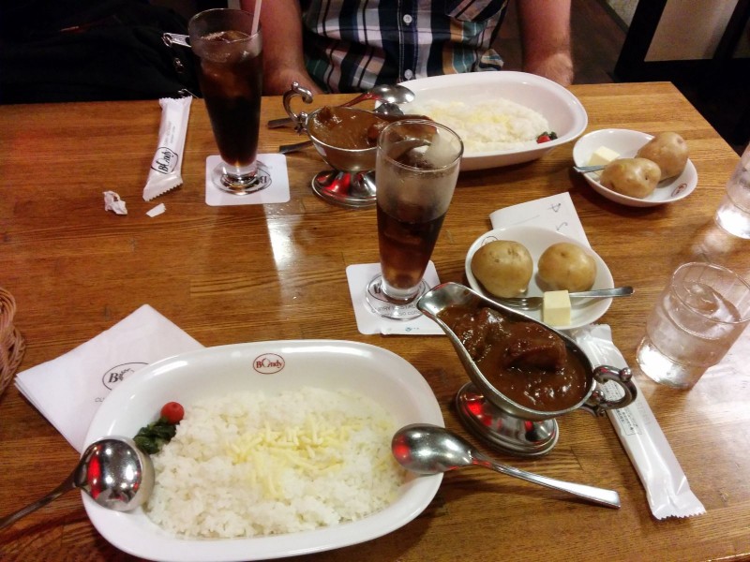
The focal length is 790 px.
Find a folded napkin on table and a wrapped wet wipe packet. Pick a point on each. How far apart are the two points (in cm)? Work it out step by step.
Folded napkin on table: pixel (99, 370), depth ≈ 70.1 cm
Wrapped wet wipe packet: pixel (642, 435), depth ≈ 69.1 cm
Difference across the image ≈ 47.9 cm
Depth difference = 70.1 - 69.1 = 1.0 cm
Distance = √(difference across the image² + depth difference²) = √(47.9² + 1.0²) = 47.9 cm
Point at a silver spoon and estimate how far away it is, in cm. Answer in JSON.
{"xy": [462, 455], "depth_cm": 62.8}
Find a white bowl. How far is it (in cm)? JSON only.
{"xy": [513, 91], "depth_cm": 108.3}
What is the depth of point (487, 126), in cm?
99.3
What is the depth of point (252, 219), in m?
0.879
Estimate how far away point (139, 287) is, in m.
0.786
